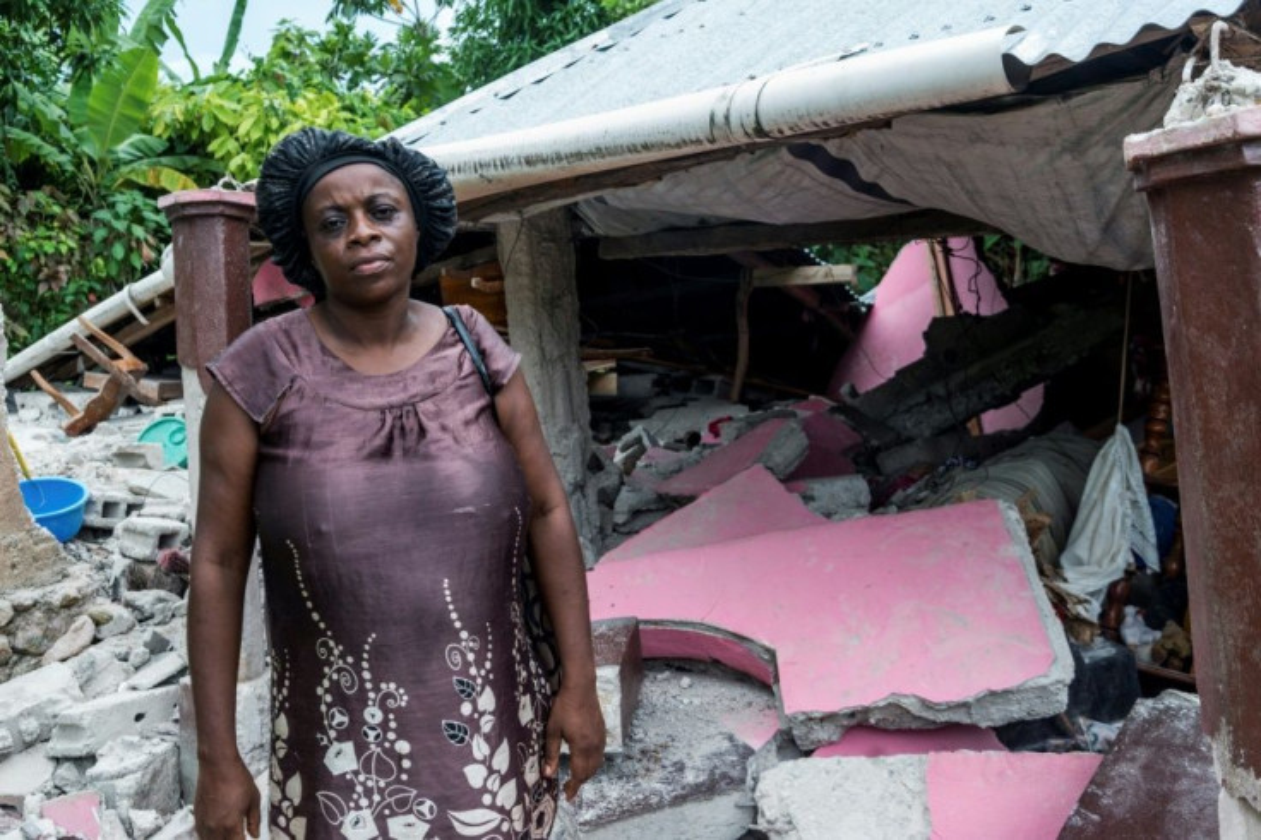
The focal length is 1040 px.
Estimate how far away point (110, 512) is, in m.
6.062
